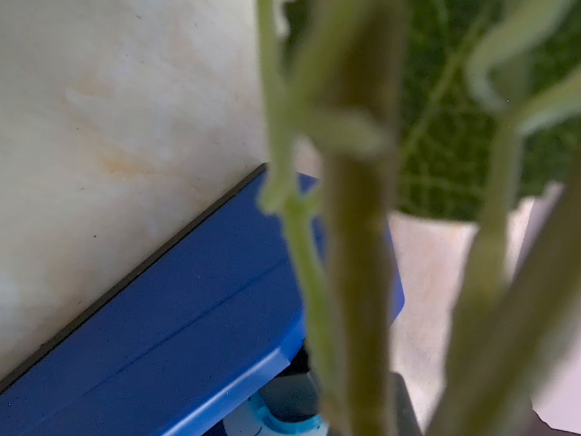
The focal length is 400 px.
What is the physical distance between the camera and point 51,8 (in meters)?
0.118

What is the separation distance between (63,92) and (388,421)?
0.119m

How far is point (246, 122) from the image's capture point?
0.172 meters

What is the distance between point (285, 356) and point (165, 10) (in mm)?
111

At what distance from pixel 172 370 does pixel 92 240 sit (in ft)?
0.165

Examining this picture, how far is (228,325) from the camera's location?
12.6 cm

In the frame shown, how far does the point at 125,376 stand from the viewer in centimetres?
12.6

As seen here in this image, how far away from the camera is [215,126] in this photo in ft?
0.533

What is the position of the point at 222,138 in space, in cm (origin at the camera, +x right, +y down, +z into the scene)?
(-2.6, -3.1, 16.6)

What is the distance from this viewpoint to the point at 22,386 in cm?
13.5

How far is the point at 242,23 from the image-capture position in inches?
6.19

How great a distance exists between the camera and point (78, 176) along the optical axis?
0.135m

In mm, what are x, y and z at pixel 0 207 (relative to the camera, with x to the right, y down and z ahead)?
(-77, -4, 125)

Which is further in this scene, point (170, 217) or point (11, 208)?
point (170, 217)

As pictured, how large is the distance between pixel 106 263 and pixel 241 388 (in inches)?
2.58

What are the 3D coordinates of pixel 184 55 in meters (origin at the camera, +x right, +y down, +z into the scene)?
(-0.036, -0.054, 0.146)

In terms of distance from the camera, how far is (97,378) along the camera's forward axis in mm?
129

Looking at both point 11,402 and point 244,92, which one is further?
point 244,92

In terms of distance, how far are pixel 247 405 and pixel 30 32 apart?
0.115m
